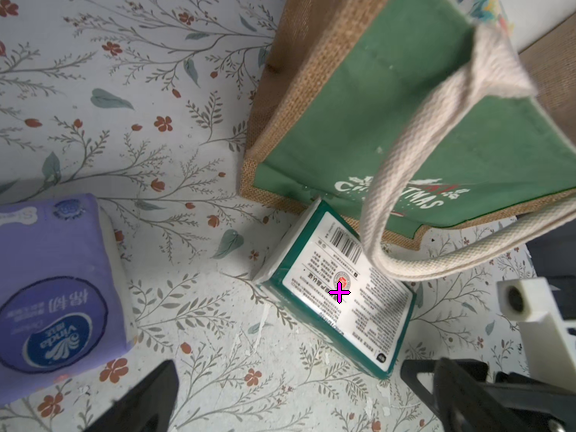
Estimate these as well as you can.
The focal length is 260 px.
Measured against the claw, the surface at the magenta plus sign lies right.
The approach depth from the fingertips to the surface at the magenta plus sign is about 11.2 cm.
